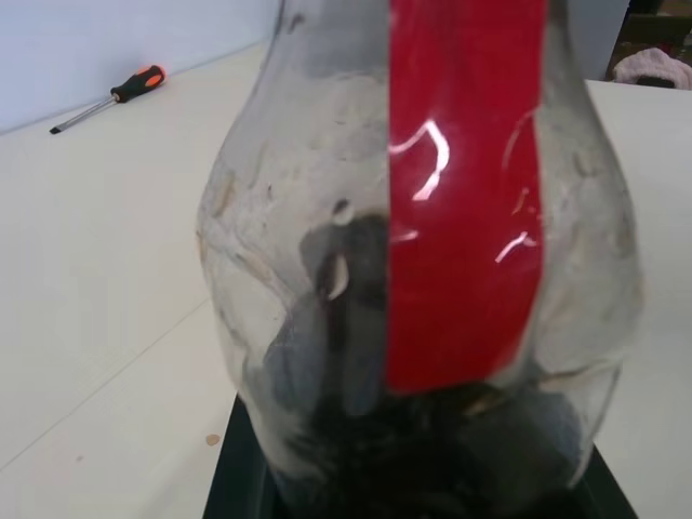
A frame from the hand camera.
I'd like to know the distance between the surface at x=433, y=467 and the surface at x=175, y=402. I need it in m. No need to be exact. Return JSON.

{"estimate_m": 0.16}

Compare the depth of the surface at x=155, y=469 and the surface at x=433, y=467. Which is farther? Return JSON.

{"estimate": "surface at x=155, y=469"}

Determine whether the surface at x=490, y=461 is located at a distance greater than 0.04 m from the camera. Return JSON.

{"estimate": true}

